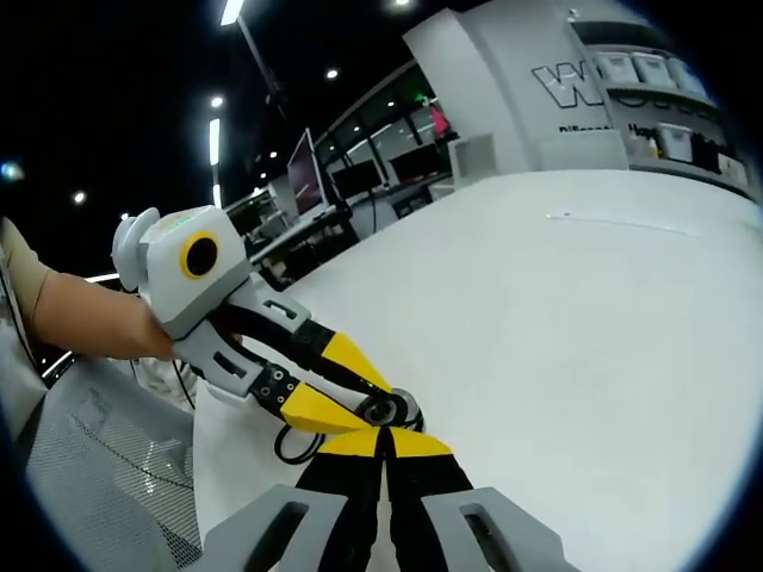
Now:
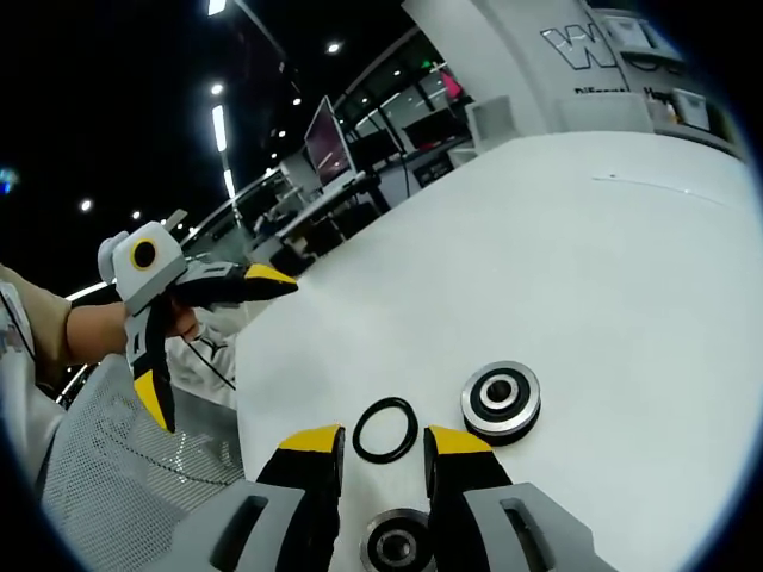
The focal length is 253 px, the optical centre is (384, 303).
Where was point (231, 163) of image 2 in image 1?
[221, 179]
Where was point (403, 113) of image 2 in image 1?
[392, 145]
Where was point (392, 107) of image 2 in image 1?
[382, 138]
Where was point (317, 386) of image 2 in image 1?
hidden
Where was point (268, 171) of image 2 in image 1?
[256, 190]
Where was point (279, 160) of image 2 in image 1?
[268, 180]
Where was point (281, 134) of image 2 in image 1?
[273, 155]
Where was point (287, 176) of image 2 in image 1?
[274, 198]
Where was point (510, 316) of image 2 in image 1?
[424, 350]
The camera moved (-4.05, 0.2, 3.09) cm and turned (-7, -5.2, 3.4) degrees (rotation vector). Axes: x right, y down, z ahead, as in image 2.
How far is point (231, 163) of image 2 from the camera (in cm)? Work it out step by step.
In image 1: (221, 179)
Lens distortion: too large to triangulate
Depth by eye ≈ 308.5 cm
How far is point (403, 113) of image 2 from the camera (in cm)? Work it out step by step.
In image 1: (392, 145)
Lens distortion: too large to triangulate
Depth by eye ≈ 297.9 cm
